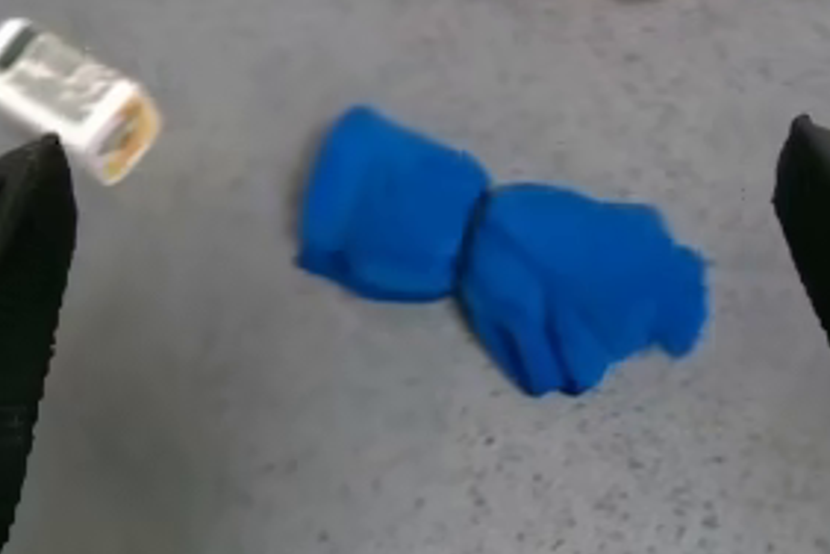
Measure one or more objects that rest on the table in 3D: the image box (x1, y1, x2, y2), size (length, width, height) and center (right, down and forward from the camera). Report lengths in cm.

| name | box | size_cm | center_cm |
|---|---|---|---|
| blue cloth | [297, 106, 706, 395] | [16.4, 7.3, 5.7] | [3.1, -0.5, 39.7] |

